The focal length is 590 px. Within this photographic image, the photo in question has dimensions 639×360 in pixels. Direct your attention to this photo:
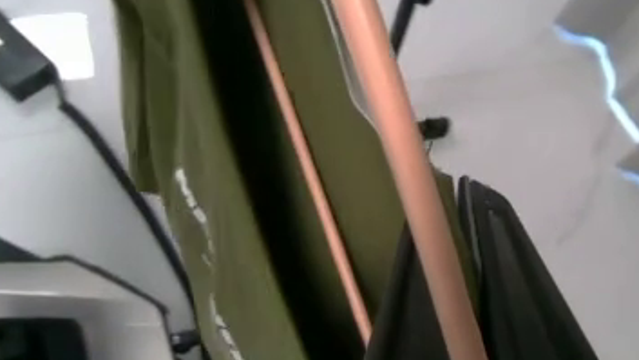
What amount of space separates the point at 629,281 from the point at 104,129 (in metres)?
1.141

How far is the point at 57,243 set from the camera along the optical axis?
1.115m

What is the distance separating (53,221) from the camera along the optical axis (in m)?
1.131

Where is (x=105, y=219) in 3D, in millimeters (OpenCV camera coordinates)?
(-387, 75, 1143)

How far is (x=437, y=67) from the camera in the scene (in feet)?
4.512

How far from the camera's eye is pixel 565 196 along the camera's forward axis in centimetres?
127.0

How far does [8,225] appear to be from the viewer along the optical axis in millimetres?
1119

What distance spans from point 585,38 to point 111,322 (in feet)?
4.187

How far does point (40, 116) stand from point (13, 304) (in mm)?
506

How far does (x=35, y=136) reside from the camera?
1195 millimetres

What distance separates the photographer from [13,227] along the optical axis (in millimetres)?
1117

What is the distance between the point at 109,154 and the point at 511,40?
961mm

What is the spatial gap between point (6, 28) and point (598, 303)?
4.299 ft

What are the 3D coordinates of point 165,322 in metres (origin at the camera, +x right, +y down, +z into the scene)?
(-0.210, 0.199, 0.842)

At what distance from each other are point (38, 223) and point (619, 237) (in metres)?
1.186

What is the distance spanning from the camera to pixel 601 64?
4.686 ft

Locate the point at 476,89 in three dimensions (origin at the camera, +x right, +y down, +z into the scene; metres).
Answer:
(0.375, -0.216, 1.362)

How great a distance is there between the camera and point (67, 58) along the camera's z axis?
1.273m
